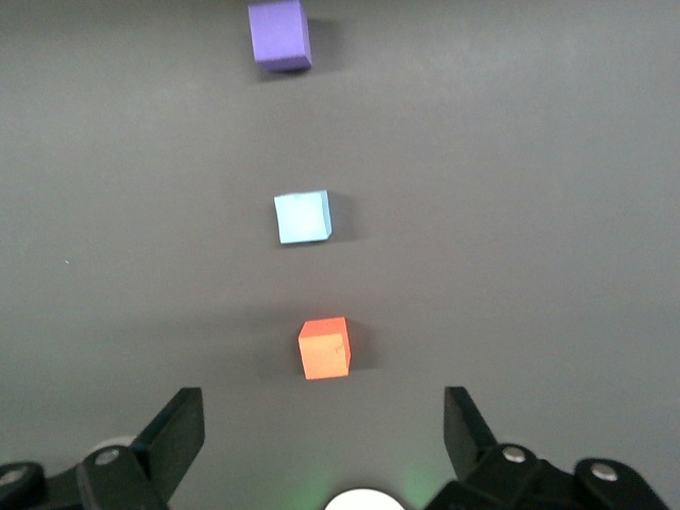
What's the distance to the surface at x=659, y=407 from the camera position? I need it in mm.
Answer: 600
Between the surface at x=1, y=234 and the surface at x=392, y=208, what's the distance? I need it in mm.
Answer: 590
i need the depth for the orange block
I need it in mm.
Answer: 559
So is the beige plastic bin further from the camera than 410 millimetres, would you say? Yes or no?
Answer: not in the image
